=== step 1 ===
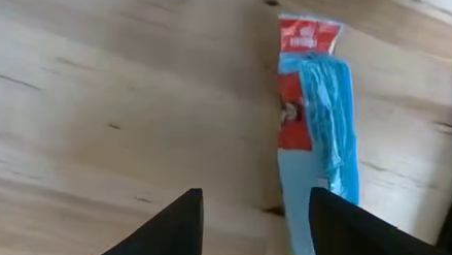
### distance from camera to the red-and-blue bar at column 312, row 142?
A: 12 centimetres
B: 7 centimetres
A

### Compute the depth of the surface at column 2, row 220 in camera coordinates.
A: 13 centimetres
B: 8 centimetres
A

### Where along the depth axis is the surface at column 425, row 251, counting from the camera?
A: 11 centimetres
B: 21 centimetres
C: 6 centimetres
C

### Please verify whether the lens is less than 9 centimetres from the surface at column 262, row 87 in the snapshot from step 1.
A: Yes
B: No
B

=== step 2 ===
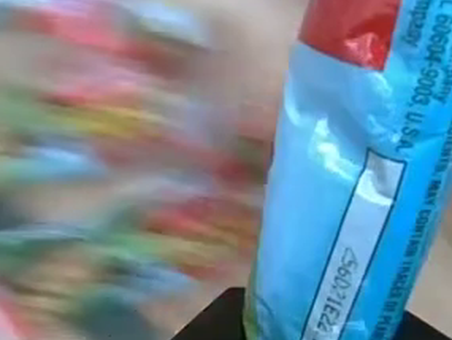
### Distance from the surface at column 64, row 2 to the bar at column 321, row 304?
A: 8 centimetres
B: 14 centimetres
B

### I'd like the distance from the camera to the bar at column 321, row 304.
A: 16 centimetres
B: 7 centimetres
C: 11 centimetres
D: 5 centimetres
B

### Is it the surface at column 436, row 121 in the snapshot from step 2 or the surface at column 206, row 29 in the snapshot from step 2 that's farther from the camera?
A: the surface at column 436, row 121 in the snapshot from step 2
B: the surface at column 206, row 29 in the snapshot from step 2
B

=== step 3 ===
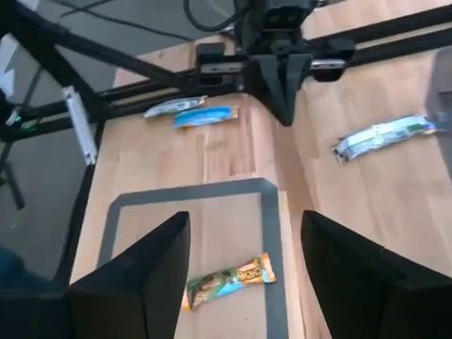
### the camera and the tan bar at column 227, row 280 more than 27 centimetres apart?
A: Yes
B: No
A

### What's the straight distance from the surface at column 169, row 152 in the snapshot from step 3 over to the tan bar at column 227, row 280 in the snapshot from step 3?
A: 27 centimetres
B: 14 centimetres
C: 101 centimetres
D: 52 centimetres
A

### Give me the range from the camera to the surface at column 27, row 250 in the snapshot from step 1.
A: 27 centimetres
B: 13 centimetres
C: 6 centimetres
B

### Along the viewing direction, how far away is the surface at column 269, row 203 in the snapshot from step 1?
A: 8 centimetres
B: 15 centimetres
B

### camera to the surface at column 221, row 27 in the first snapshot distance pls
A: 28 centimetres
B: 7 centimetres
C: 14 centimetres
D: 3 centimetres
C

